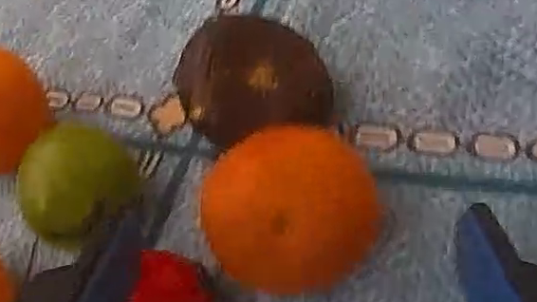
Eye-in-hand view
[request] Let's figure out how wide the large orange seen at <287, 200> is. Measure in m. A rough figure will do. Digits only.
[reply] 0.04
